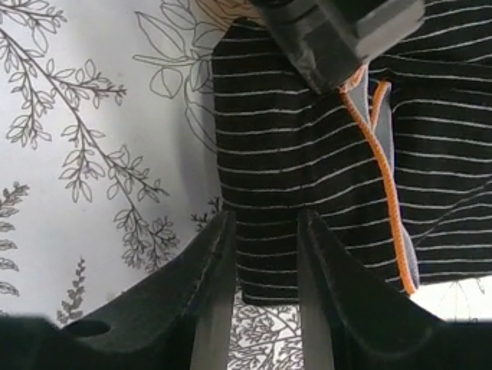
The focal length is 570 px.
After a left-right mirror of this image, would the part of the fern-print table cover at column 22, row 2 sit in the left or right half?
right

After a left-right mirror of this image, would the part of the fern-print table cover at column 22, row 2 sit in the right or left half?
right

